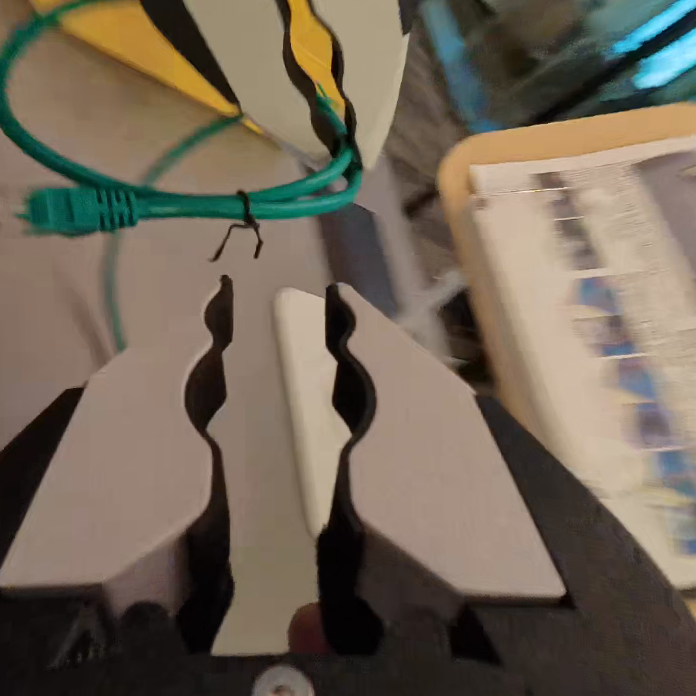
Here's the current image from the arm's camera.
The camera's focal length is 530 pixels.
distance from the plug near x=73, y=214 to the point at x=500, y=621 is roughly 0.132 meters
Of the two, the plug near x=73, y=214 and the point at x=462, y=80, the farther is the point at x=462, y=80.
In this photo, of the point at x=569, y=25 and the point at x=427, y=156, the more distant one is the point at x=569, y=25.
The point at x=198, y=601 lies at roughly 0.286 meters from the camera.
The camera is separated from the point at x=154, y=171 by 0.395 meters.
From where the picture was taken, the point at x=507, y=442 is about 0.089 meters away.
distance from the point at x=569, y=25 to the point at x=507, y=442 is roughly 5.989 meters
